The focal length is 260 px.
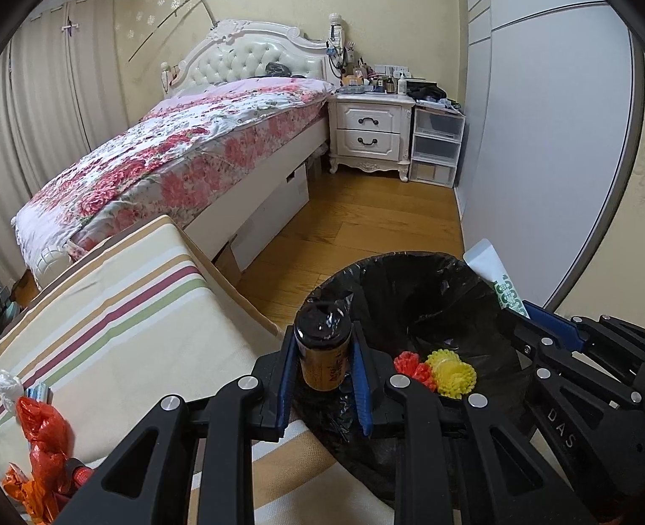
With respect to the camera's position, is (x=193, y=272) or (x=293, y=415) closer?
(x=293, y=415)

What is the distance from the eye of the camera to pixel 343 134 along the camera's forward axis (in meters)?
1.51

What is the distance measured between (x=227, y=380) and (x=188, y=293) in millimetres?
82

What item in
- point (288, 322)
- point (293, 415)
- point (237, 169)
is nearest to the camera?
point (293, 415)

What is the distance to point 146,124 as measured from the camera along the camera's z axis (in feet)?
4.45

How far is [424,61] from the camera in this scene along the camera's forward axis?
4.324 ft

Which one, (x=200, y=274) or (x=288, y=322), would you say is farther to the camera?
(x=288, y=322)

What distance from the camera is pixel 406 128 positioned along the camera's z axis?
53.70 inches

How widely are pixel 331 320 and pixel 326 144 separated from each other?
1689 millimetres

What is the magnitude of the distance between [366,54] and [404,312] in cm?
193.0

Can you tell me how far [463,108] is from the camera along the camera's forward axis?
1.34m

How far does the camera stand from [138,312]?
6.69 inches

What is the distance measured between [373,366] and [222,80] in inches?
97.05

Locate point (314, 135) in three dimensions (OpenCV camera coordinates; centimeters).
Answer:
(-4.8, -74.3, 138.9)

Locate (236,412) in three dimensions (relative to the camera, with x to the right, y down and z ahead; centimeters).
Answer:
(-2.4, 4.2, 6.1)

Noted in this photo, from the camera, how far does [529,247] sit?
18.42 inches

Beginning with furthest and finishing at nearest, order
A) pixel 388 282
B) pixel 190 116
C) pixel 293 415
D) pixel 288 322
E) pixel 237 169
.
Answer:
pixel 190 116 → pixel 288 322 → pixel 237 169 → pixel 388 282 → pixel 293 415

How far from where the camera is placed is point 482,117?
0.89m

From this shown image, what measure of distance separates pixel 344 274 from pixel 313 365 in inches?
7.32

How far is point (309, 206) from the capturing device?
1.44 metres

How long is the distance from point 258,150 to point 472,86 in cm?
124.8

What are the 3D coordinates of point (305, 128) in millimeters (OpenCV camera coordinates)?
(-91, -717, 1258)

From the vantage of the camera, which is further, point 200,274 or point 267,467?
point 200,274
